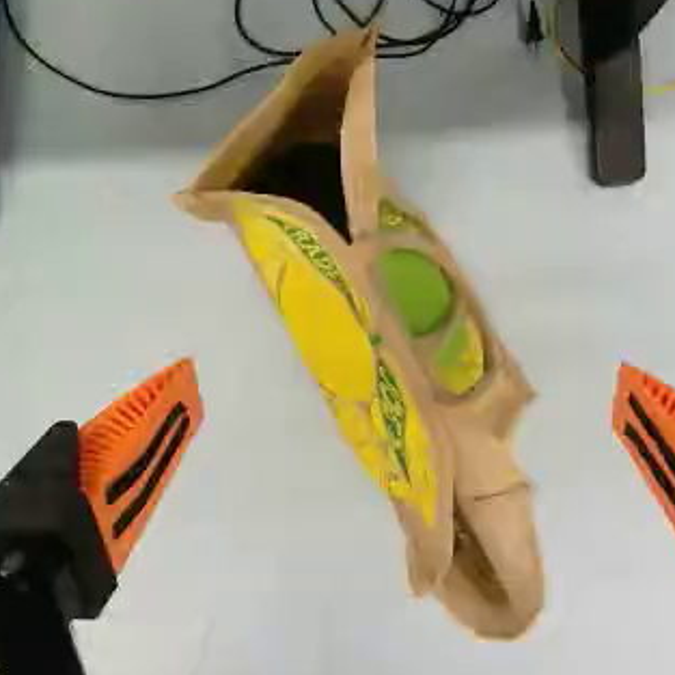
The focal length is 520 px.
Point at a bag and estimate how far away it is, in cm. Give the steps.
Pixel: (423, 391)
Endpoints: (267, 98), (504, 637)
Size in pixels = √((504 - 267)² + (637 - 98)²) = 589 px
Physical size ≈ 44.4 cm
Depth = focal length × physical size / size in pixels = 520 × 44.4 / 589 = 39.2 cm
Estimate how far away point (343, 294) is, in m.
0.479
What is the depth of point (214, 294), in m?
0.692
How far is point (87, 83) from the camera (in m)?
0.727
